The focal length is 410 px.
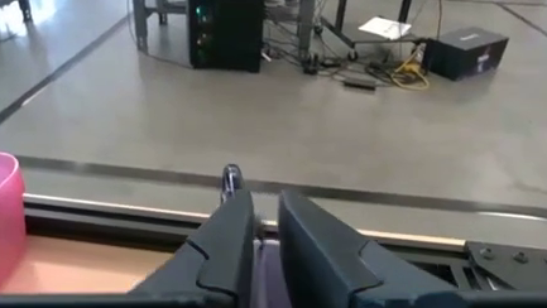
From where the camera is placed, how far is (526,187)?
185.1 centimetres

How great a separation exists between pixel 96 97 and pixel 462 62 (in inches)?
88.62

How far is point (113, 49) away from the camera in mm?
2791

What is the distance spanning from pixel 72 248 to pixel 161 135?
1736 millimetres

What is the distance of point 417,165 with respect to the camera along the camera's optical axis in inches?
75.59

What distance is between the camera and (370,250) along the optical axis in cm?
7.5

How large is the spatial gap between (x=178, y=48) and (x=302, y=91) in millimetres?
1027

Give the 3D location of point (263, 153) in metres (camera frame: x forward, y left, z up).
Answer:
(1.905, 0.052, 0.004)

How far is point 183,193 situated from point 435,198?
1013 mm

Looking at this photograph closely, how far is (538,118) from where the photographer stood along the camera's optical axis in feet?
7.88

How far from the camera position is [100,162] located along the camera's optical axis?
173.5cm

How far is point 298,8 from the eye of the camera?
108.68 inches

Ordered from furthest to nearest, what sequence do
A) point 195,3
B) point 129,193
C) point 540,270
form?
point 195,3, point 129,193, point 540,270

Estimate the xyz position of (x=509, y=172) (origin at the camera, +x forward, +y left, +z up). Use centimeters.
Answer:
(193.2, -104.6, -8.0)

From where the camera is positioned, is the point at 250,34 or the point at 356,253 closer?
the point at 356,253

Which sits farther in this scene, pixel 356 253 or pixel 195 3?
pixel 195 3

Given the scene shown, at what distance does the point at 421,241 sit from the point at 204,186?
1430 mm

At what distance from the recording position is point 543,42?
349.7cm

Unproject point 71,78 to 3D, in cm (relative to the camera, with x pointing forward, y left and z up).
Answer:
(239.2, 123.9, 46.0)

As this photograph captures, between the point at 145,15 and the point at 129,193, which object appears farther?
the point at 145,15

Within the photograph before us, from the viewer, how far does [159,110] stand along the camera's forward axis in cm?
215.3

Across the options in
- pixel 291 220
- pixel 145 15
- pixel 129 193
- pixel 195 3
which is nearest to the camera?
pixel 291 220

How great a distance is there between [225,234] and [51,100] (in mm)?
2431
